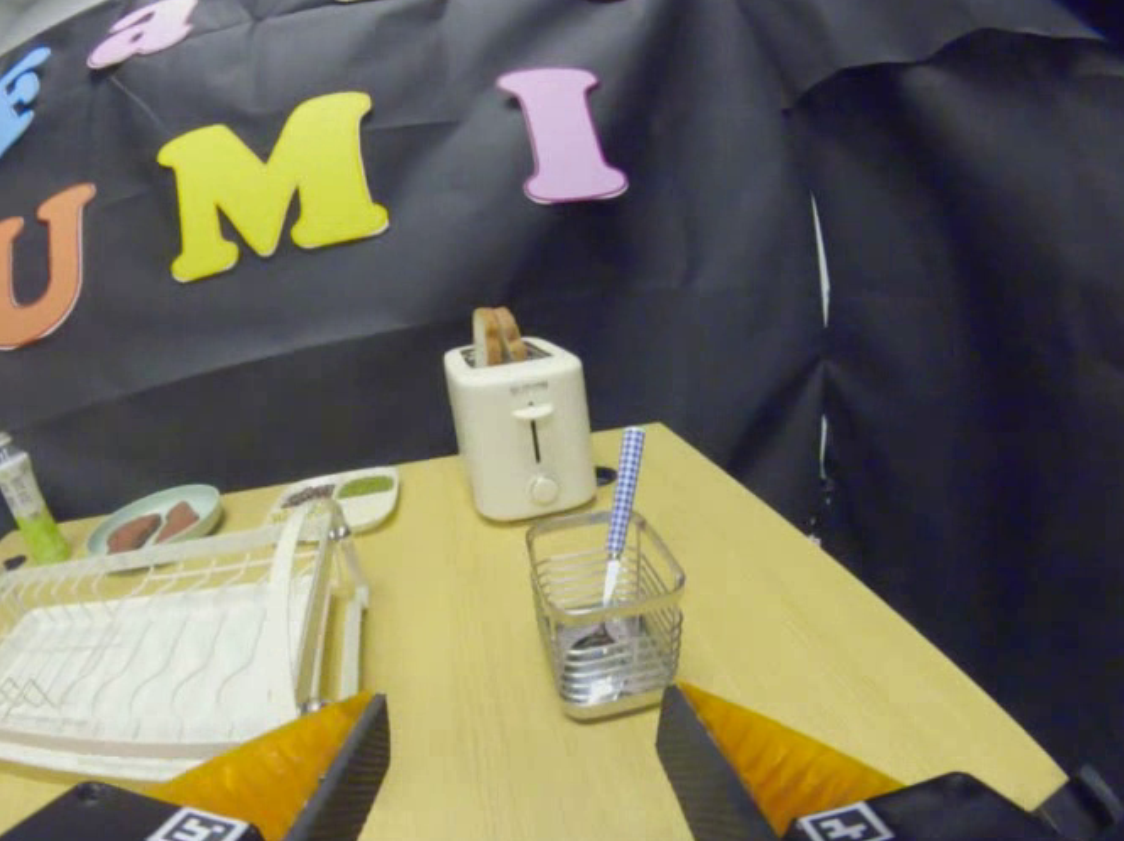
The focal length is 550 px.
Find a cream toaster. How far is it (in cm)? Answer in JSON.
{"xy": [521, 424], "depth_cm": 49.0}
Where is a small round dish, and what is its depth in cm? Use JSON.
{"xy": [191, 509], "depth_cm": 63.0}
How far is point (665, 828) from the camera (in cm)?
20.5
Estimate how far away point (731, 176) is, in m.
0.719
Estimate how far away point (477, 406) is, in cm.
48.5
